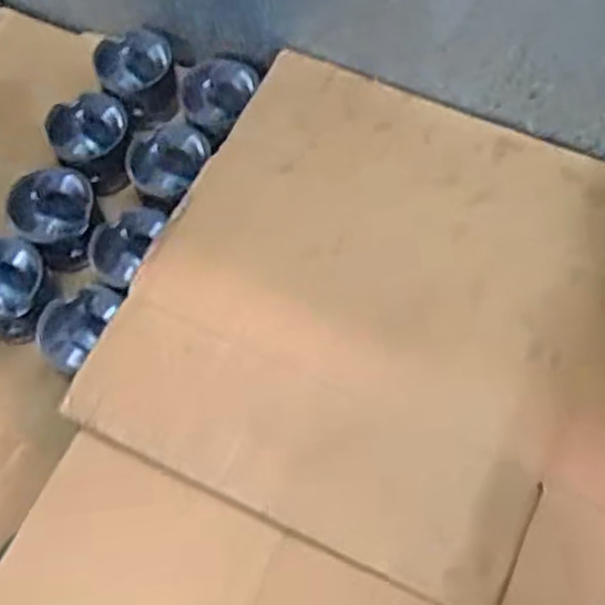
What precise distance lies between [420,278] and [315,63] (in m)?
0.267

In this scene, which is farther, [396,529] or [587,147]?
[587,147]

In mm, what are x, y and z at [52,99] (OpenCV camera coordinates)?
(-300, -244, 892)

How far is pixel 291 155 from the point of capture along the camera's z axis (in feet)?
2.474

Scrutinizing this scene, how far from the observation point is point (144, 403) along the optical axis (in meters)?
0.645

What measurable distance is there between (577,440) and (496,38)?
36.6cm

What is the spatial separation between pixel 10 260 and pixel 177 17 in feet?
1.088

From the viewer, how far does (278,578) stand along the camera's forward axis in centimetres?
59.9

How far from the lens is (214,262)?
0.710 meters

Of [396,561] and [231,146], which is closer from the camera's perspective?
[396,561]

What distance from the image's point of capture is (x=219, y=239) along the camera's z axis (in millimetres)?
718

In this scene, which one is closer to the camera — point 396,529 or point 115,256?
point 396,529

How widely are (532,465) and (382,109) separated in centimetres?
38.6

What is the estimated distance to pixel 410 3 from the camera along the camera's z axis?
697 millimetres

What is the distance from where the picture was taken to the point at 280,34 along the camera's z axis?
79.8 centimetres

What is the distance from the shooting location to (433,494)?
624mm

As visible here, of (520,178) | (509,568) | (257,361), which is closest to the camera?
(509,568)

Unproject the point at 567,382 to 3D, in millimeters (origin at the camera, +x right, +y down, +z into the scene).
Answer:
(233, 70, 657)

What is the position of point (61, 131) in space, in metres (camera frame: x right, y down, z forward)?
(-0.263, -0.186, 0.810)

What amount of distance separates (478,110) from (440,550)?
436 millimetres

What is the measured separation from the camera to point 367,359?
0.674m

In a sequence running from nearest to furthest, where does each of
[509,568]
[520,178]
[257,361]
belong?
1. [509,568]
2. [257,361]
3. [520,178]

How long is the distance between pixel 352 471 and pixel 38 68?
2.051 feet
